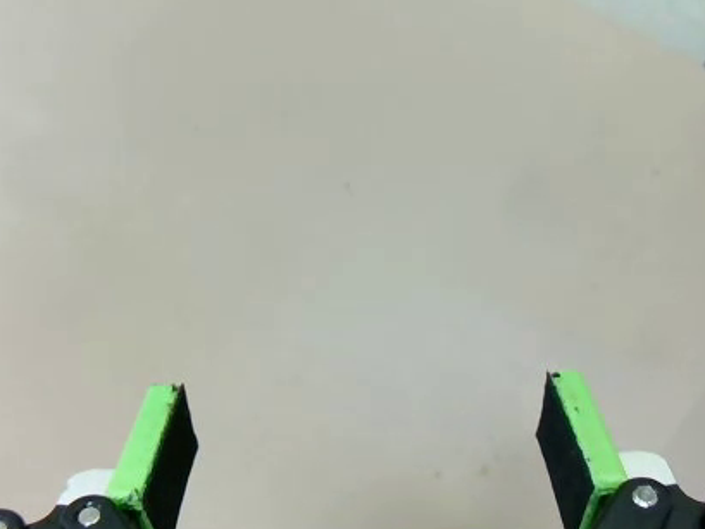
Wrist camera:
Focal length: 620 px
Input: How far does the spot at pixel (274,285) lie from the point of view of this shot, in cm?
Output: around 39.5 cm
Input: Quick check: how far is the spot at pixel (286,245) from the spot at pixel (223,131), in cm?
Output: around 10.4 cm
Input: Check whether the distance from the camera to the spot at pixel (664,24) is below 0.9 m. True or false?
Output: false
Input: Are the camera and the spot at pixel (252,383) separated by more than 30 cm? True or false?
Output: true
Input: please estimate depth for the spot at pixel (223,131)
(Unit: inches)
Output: around 17.3 in
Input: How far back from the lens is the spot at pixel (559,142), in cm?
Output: around 38.5 cm
